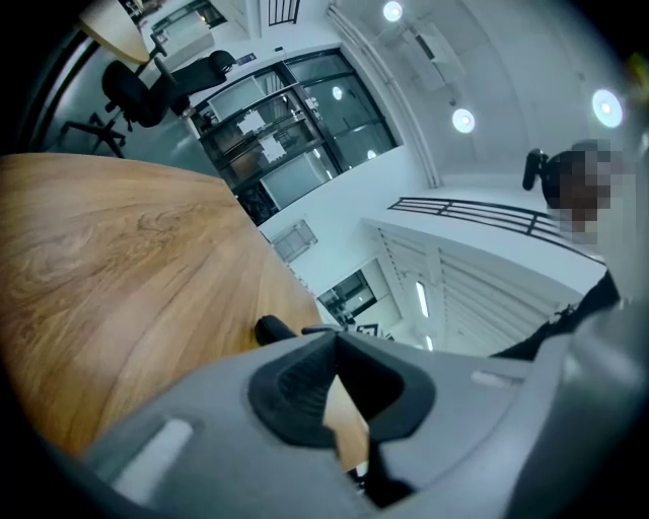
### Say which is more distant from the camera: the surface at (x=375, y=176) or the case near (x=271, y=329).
The surface at (x=375, y=176)

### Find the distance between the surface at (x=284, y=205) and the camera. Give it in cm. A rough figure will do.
320 centimeters

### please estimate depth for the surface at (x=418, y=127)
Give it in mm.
2657 millimeters

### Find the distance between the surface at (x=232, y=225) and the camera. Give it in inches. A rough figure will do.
20 inches

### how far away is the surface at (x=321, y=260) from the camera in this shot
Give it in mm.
3404 millimeters

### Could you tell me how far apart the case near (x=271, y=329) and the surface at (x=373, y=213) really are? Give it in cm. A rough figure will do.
334 centimeters

